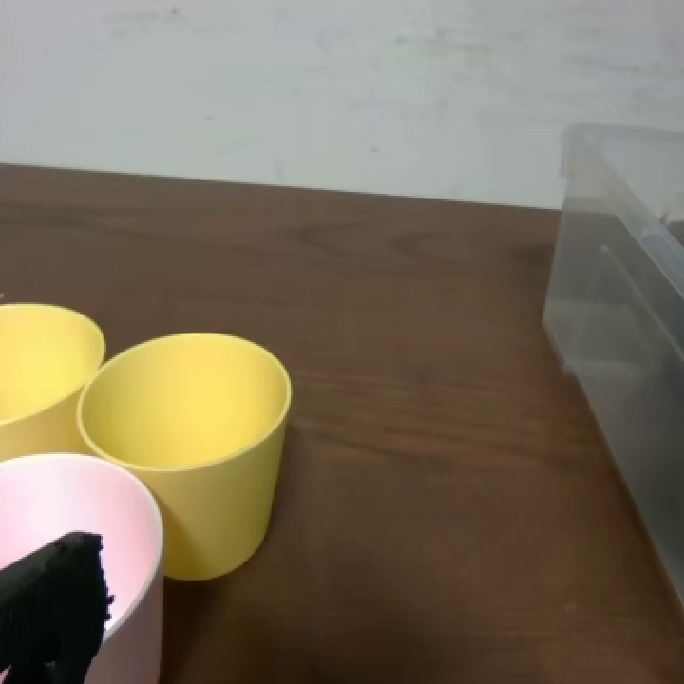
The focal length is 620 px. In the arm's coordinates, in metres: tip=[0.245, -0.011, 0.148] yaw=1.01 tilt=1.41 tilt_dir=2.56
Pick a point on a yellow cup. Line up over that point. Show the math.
Yellow cup: pixel (187, 399)
Spot straight below the gripper: below the image
Gap right in the image ≈ -0.076 m
Gap up in the image ≈ 0.151 m
Image right, in the arm's axes = (cos(yaw), sin(yaw)) = (cos(1.01), sin(1.01)) = (0.532, 0.847)
Image up, in the arm's axes = (-sin(yaw), cos(yaw)) = (-0.847, 0.532)
Move = gap right × image right + gap up × image up = -0.076 × (0.532, 0.847) + 0.151 × (-0.847, 0.532) = (-0.168, 0.016) m
Target = tip + move = (0.245, -0.011) + (-0.168, 0.016) = (0.077, 0.005) m
Length of the move = √((-0.168)² + 0.016²) = 0.169 m
Lined up already (within 0.02 m)? 0.169 ≥ 0.02, so no
